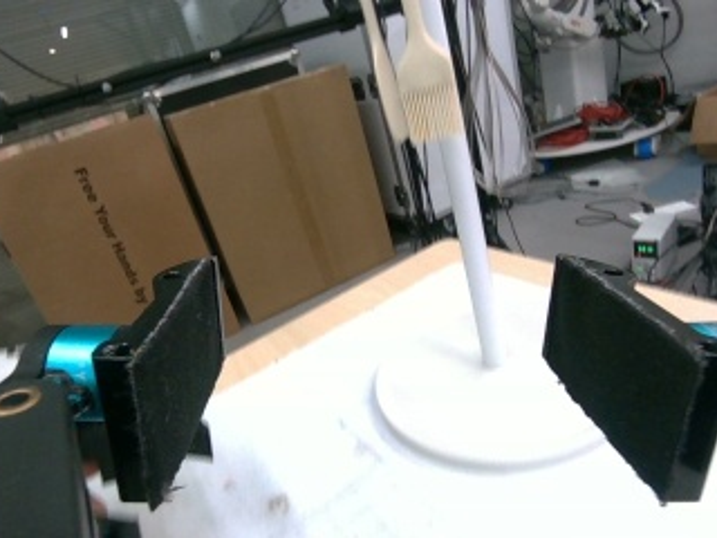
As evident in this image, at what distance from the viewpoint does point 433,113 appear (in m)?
0.324

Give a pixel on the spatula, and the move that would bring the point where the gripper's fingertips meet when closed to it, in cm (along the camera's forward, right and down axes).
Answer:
(429, 70), offset (20.2, 4.2, -13.4)

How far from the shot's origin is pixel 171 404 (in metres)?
0.075

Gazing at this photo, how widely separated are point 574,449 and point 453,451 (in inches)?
3.02

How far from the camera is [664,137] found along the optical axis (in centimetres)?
267.6

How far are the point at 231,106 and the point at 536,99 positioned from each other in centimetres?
190.4

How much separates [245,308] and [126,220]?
583 mm

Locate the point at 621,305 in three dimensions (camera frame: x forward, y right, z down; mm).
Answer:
(82, 43, 6)

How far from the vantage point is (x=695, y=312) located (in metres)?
0.435

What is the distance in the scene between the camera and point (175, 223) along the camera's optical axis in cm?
181.6

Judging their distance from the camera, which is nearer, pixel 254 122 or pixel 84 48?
pixel 254 122

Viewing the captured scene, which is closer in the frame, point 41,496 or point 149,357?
point 41,496

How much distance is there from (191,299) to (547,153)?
287.1 cm

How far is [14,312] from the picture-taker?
89.06 inches

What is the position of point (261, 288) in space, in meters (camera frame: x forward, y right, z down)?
(2.028, -0.411, 0.080)

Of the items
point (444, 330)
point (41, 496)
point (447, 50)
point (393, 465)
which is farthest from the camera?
point (444, 330)

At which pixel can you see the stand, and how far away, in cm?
(473, 245), 36.3 cm

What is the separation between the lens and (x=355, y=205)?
2152 millimetres

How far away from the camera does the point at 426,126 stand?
32.7 cm
